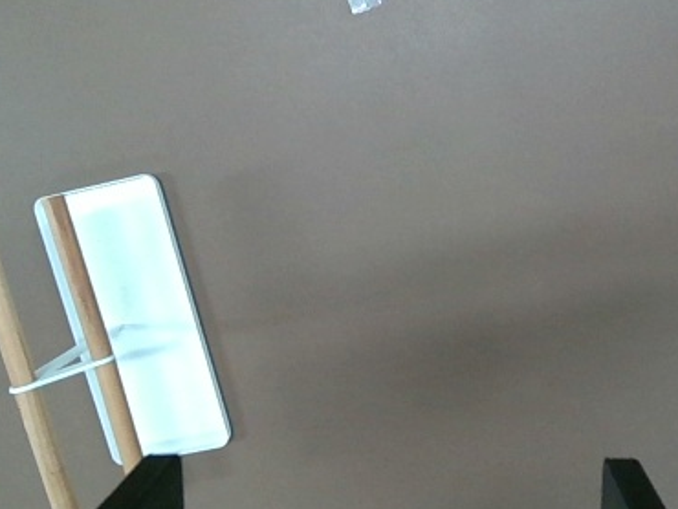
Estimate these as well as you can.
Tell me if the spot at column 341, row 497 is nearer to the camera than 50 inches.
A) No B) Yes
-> B)
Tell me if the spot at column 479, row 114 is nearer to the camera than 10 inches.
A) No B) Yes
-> A)
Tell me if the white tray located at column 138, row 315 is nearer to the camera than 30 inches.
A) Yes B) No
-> A)
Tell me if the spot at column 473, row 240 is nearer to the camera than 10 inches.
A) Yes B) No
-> B)
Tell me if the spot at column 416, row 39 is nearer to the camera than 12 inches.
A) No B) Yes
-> A)
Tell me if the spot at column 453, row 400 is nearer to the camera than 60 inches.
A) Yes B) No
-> A)
